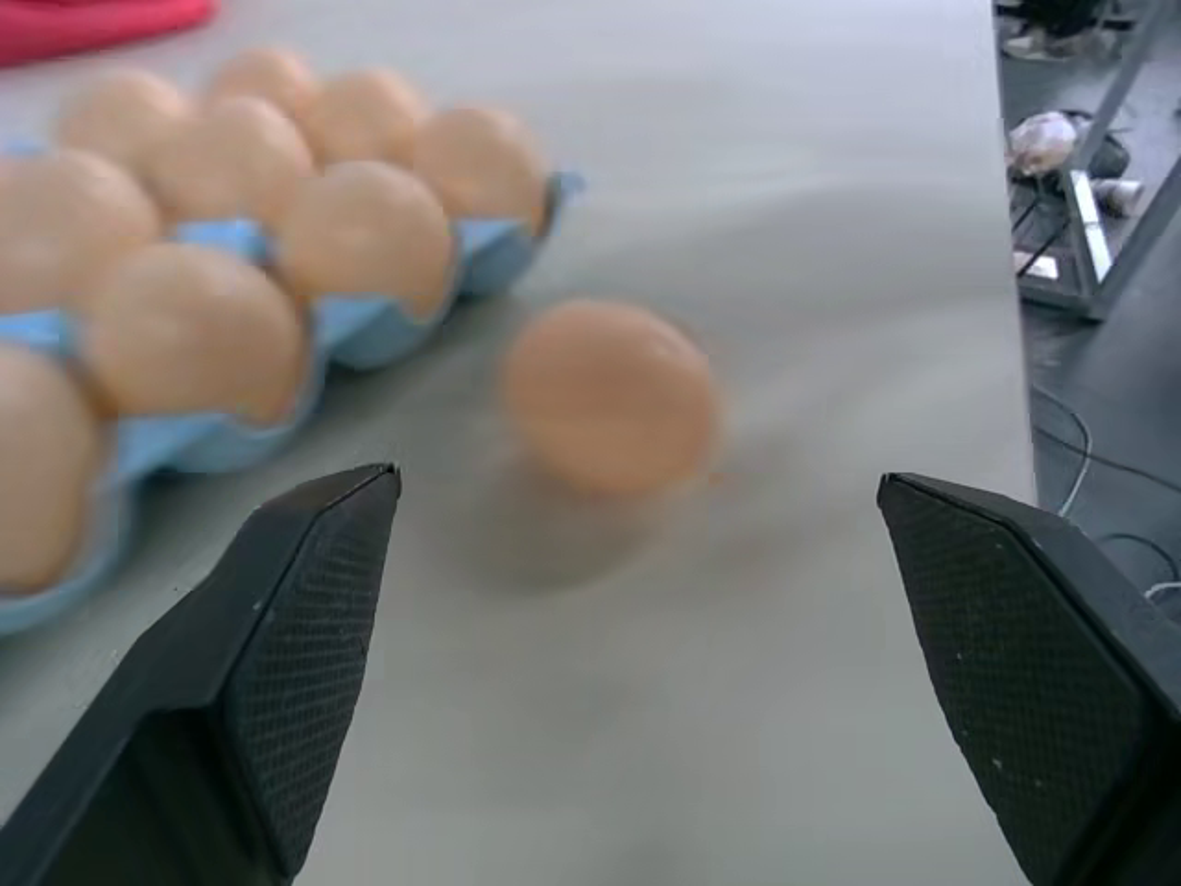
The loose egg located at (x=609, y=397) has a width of 0.044 metres.
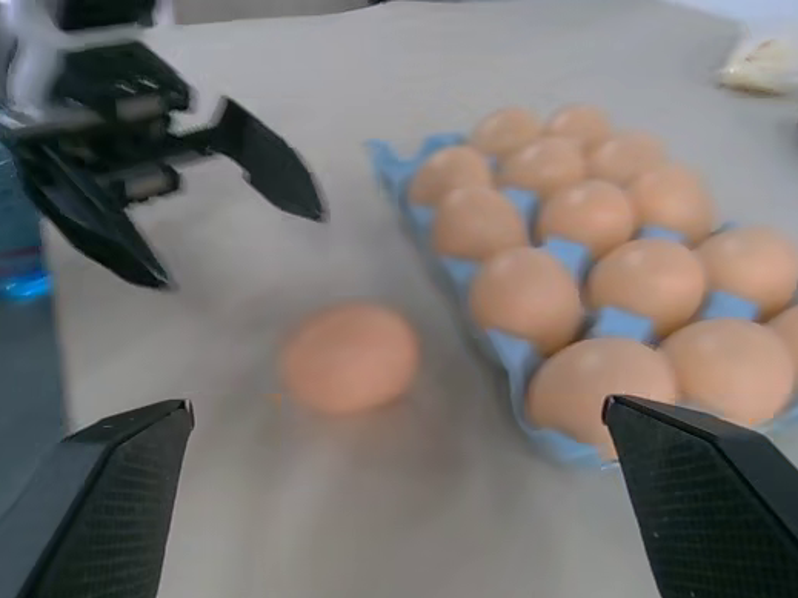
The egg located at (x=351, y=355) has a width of 0.051 metres.
